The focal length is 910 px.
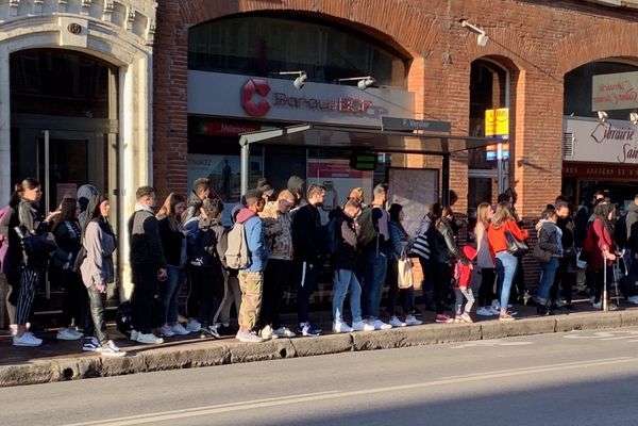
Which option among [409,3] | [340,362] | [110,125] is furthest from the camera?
[409,3]

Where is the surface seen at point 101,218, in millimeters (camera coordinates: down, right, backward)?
(70, -2613, -10984)

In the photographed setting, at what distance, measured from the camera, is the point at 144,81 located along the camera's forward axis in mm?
13750

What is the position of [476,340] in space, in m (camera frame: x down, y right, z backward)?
(1.88, 2.33, -13.49)

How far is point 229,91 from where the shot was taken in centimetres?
1501

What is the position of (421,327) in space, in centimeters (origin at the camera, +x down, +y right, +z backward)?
(166, 149, -1327)

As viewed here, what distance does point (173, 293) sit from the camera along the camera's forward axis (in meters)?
12.2

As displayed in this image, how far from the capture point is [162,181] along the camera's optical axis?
14.1m

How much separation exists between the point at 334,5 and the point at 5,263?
7784mm

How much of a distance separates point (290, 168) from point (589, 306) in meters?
6.03

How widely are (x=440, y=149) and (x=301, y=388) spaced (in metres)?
7.53

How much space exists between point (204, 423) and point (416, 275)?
9.96 meters

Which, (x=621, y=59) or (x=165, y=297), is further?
(x=621, y=59)

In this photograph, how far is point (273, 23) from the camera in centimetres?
1595

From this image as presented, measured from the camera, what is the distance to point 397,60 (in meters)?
17.6

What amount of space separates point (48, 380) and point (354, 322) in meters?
4.61

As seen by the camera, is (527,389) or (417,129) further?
(417,129)

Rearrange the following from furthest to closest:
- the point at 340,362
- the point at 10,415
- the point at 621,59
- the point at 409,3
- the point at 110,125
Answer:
1. the point at 621,59
2. the point at 409,3
3. the point at 110,125
4. the point at 340,362
5. the point at 10,415

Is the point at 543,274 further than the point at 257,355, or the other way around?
the point at 543,274

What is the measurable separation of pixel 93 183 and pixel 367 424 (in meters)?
7.67

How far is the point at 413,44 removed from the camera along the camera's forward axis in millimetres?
17109

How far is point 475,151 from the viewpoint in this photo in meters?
18.9

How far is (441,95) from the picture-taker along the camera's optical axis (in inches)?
693
